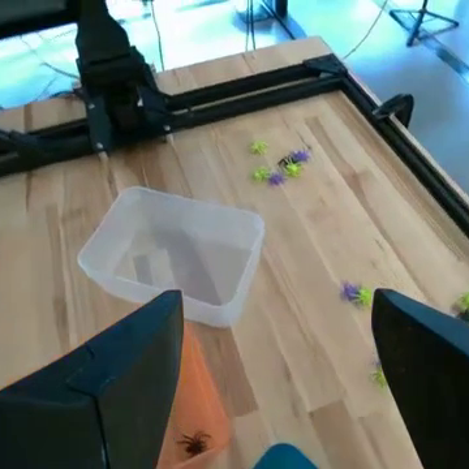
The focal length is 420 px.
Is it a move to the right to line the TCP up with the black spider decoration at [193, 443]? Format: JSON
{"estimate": false}

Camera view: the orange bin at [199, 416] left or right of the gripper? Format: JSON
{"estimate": "left"}

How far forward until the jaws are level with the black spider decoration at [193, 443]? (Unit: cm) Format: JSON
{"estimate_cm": 21.3}

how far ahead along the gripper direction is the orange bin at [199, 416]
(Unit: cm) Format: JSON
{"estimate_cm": 23.4}

